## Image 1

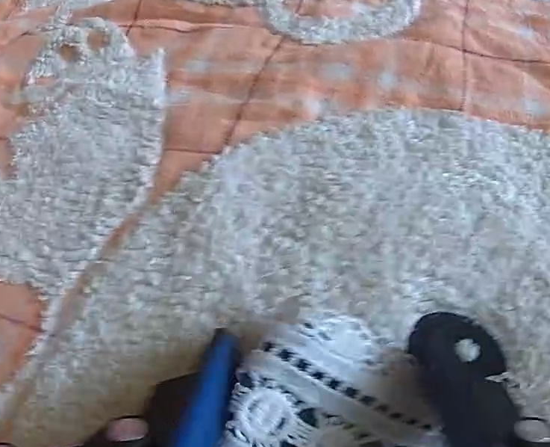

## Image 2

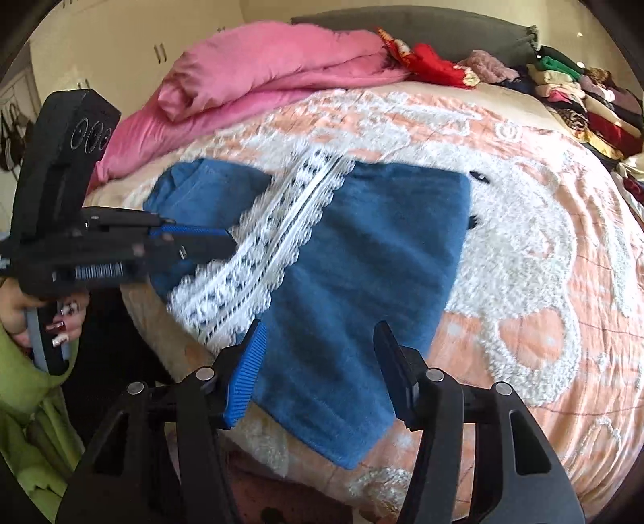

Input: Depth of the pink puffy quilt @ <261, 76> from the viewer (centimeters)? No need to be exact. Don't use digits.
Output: forty-eight centimetres
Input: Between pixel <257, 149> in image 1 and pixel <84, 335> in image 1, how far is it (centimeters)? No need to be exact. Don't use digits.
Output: eight centimetres
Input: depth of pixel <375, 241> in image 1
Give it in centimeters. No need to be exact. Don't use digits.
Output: fourteen centimetres
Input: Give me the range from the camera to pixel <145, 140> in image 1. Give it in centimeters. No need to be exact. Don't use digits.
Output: seventeen centimetres
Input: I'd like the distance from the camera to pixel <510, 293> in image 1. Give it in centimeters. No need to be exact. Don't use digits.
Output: twelve centimetres
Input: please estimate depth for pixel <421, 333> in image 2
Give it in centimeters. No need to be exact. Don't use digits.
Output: fourteen centimetres
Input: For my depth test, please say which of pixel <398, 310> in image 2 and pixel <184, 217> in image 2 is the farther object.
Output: pixel <184, 217> in image 2
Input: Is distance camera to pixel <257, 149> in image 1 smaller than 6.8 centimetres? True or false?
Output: false
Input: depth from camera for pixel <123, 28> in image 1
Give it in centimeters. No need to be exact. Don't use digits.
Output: twenty-one centimetres
